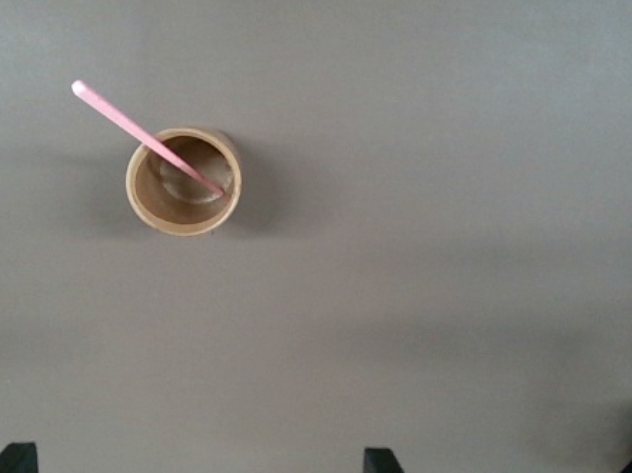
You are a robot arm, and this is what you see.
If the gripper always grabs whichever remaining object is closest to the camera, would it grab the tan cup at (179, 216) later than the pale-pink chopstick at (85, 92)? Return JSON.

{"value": "yes"}

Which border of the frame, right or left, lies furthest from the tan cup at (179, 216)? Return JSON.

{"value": "right"}

